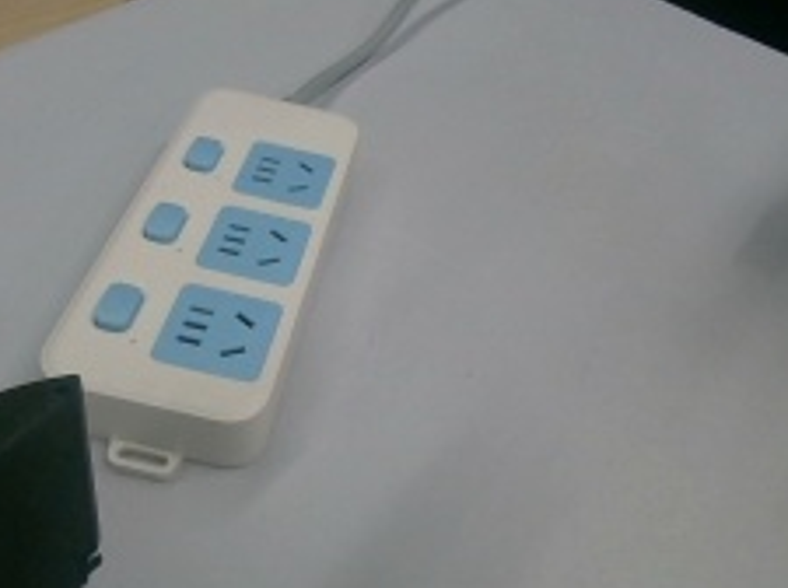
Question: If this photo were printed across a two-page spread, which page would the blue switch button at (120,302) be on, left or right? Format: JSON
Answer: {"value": "left"}

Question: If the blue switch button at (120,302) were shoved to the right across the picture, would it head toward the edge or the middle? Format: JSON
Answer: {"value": "the middle"}

